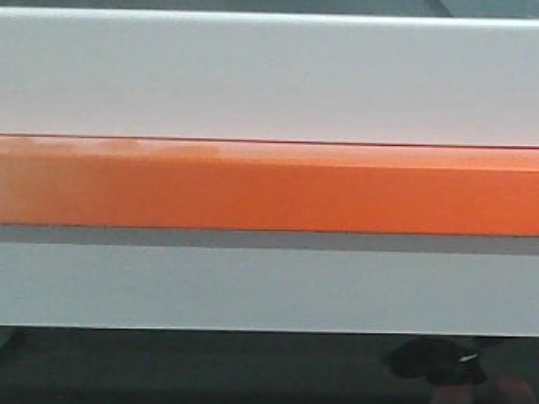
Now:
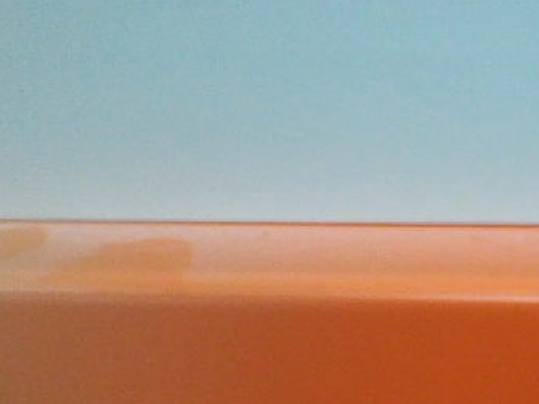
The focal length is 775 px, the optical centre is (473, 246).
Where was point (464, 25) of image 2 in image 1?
[348, 42]
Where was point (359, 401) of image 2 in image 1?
[299, 192]
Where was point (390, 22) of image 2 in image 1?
[315, 40]
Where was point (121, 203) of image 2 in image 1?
[177, 122]
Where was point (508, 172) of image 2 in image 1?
[367, 110]
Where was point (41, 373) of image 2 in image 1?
[154, 180]
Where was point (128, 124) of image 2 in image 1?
[184, 83]
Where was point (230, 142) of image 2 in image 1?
[235, 93]
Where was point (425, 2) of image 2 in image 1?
[331, 31]
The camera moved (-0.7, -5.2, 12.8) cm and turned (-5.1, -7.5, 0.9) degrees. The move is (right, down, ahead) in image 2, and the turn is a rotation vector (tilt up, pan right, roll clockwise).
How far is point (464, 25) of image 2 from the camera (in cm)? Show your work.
Match in image 1: (348, 42)
Lens distortion: small
With the camera's turn undone = (348, 42) rotated by (5.1, 7.5, -0.9) degrees = (445, -29)
Parallax in y = -29 - 25 = -54 px
Pixels from centre = -29 - 246 = -275 px
Depth = (focal length * move down - pixels from centre * move ahead) / parallax = (775 * (-5.2) - (-275) * 12.8) / (-54) = (-4030 - (-3520)) / (-54) = -510 / (-54) = 9.4 cm
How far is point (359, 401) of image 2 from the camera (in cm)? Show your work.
Match in image 1: (299, 192)
Lens distortion: small
With the camera's turn undone = (299, 192) rotated by (5.1, 7.5, -0.9) degrees = (401, 126)
Parallax in y = 126 - 401 = -275 px
Pixels from centre = 126 - 246 = -120 px
Depth = (focal length * move down - pixels from centre * move ahead) / parallax = (775 * (-5.2) - (-120) * 12.8) / (-275) = (-4030 - (-1536)) / (-275) = -2494 / (-275) = 9.1 cm
